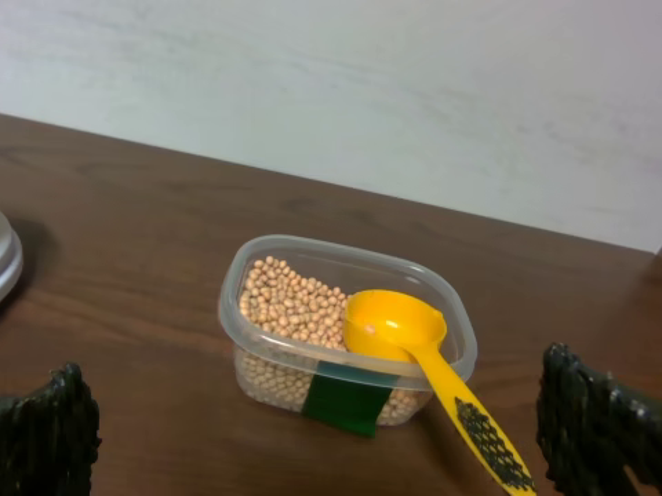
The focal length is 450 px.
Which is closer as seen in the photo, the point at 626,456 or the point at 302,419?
the point at 626,456

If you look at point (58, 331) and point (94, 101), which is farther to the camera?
point (94, 101)

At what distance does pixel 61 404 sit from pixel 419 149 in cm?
57.0

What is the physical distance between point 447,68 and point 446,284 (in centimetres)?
33.9

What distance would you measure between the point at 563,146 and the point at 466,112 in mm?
144

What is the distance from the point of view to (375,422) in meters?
0.286

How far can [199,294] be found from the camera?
14.32 inches

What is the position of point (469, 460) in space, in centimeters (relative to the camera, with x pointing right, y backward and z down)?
(9.0, -29.5, 13.8)

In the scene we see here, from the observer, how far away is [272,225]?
486 mm

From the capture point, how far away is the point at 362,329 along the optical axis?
0.925 ft

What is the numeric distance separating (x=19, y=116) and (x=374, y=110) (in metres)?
0.464

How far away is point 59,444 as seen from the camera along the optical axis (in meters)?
0.082

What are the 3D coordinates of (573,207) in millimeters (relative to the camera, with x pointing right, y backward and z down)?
(346, -659, -58)

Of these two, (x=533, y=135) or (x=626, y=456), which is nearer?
(x=626, y=456)

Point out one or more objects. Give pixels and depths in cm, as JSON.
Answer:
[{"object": "tub", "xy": [282, 363], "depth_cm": 24.1}, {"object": "green label", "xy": [344, 403], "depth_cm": 27.1}]

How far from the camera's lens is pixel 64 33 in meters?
0.512

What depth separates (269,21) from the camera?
0.516 meters

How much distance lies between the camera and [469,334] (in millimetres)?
287
